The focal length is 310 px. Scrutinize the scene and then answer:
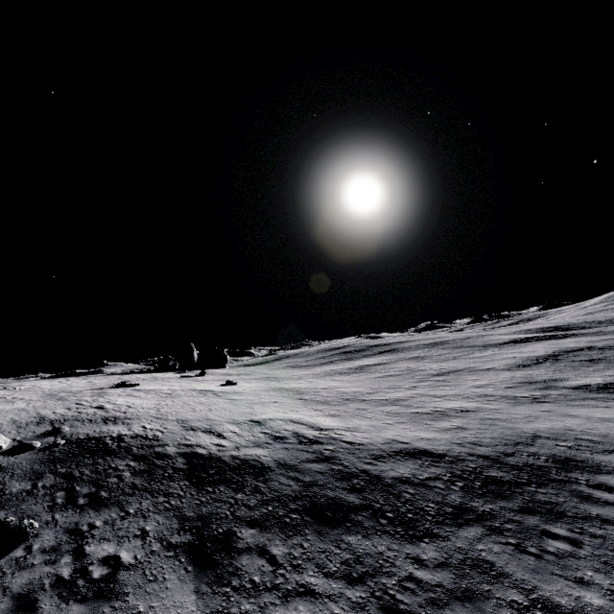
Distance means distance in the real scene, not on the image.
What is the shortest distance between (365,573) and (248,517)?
4.49 m

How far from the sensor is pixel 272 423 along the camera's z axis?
68.5 ft

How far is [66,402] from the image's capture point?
2402cm

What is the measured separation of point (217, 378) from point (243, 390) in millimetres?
23882

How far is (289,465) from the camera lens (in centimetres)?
1473

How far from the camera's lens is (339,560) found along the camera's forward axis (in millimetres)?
8969

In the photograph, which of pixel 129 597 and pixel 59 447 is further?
pixel 59 447

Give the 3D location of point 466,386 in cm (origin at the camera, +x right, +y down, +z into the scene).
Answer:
(1502, 744, 2886)

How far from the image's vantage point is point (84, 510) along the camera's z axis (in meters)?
11.3

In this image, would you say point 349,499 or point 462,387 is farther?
point 462,387

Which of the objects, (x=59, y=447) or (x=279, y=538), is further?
(x=59, y=447)

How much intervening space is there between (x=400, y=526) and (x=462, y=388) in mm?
21343

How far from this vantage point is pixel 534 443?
14.9 metres

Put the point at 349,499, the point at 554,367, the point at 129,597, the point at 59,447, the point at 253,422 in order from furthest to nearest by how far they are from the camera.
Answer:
1. the point at 554,367
2. the point at 253,422
3. the point at 59,447
4. the point at 349,499
5. the point at 129,597

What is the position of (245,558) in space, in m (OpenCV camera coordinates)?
(-1.86, 7.55, 9.20)

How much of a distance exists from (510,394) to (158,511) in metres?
24.6

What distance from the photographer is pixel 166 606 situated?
7742 millimetres

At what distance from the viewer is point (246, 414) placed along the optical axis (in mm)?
22875

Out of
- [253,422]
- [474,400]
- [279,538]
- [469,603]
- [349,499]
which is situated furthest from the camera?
[474,400]

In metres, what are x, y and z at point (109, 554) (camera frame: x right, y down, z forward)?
(-6.00, 7.52, 9.34)

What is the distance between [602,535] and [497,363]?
33.9 meters

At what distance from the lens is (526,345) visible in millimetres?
50656

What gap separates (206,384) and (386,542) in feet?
127
